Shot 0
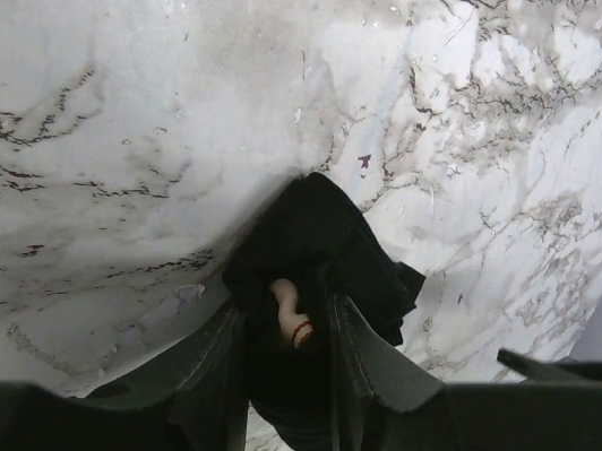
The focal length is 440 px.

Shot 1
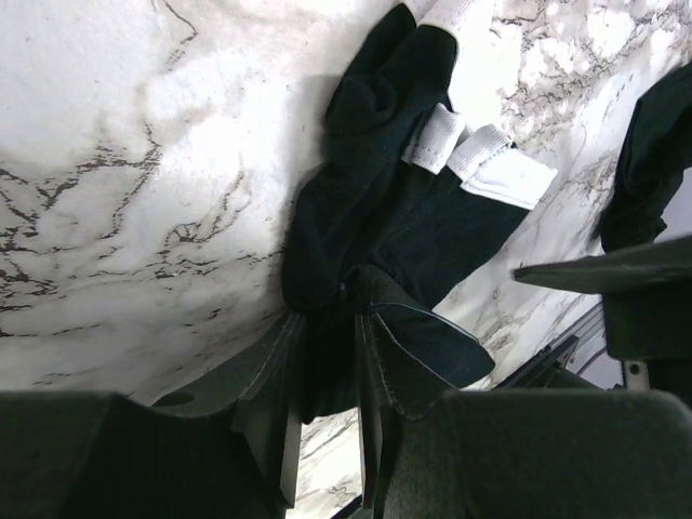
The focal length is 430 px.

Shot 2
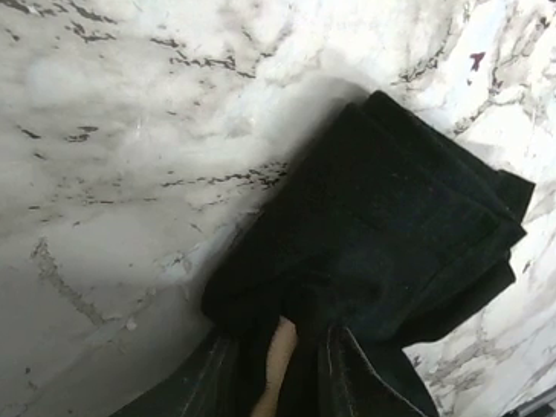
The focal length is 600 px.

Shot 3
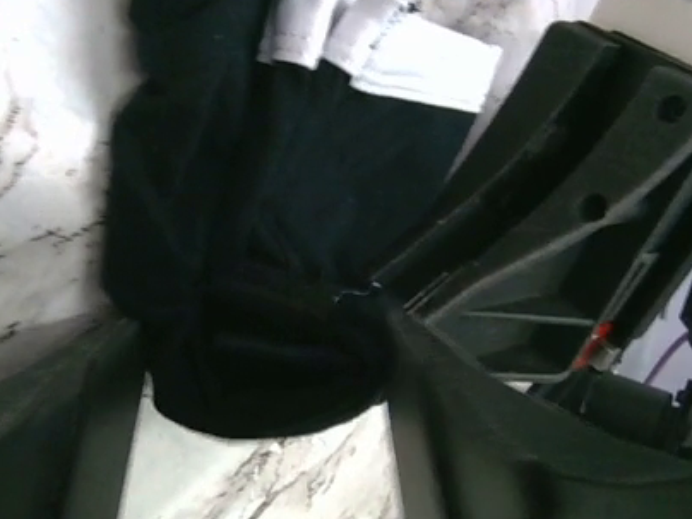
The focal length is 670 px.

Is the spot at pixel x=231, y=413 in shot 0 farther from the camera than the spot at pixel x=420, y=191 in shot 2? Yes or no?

No

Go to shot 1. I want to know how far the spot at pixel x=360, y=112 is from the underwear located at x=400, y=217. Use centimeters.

Approximately 3.8 centimeters

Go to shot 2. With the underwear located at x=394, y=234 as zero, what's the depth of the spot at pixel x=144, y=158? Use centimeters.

Approximately -4.4 centimeters

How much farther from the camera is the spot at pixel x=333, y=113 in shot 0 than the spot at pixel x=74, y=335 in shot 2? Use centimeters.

2.8 centimeters

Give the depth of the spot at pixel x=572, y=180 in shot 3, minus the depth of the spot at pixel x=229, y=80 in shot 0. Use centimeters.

7.5 centimeters

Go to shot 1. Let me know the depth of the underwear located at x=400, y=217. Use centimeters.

Approximately 14.2 centimeters

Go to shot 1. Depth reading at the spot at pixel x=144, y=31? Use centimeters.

Approximately 8.5 centimeters

